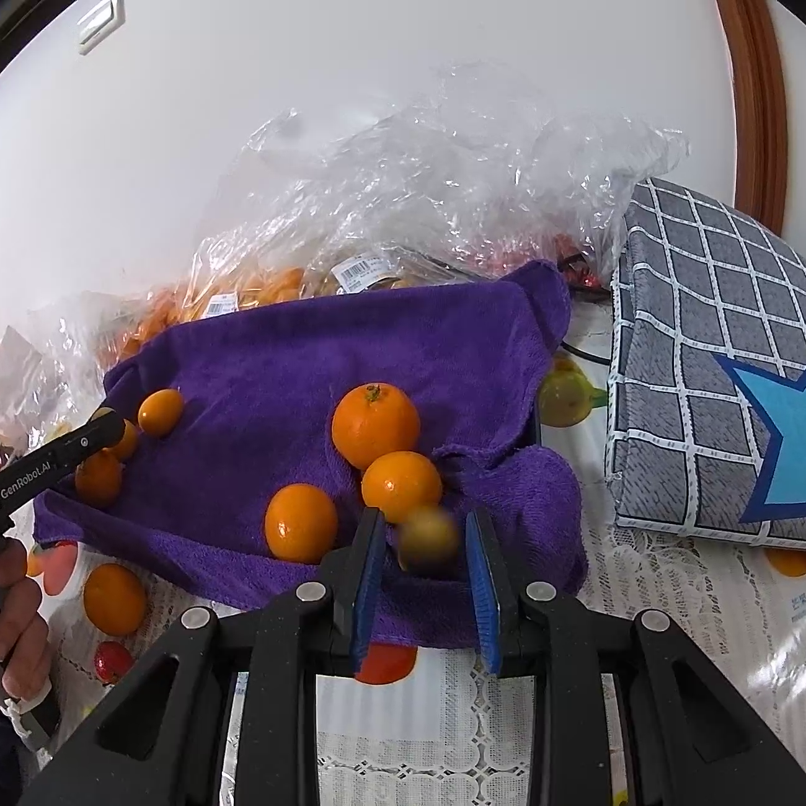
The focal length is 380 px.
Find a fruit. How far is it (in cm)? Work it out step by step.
Position in the image: (374, 421)
Edges: (332, 440), (413, 405)
Size in the image = sqrt((413 - 332)^2 + (440 - 405)^2) = 88 px
Physical size: about 4.2 cm
Depth = focal length * physical size / size in the image = 380 * 4.2 / 88 = 18.1 cm
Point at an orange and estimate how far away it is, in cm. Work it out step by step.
Position in the image: (402, 482)
Edges: (364, 502), (435, 467)
Size in the image = sqrt((435 - 364)^2 + (502 - 467)^2) = 79 px
Physical size: about 3.3 cm
Depth = focal length * physical size / size in the image = 380 * 3.3 / 79 = 15.9 cm
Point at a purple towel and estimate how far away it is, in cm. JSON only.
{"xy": [261, 379], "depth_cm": 26.6}
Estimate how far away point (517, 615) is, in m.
0.073
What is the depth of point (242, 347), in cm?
29.5
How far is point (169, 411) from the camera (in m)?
0.232
